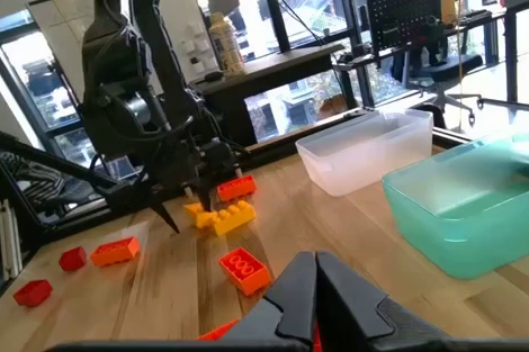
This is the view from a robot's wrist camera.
Bucketing x into two bins where bin 0 is the left half, which does the teal bin at x=495, y=172 fall in, column 1 or column 0? Column 1.
If the left and right halves of the photo were swapped, would the teal bin at x=495, y=172 end up in the left half? Yes.
Which edge of the red studded plastic brick at x=248, y=273, right or left as the camera sees it, should a person grab to hold it at the end farthest from the gripper? Left.
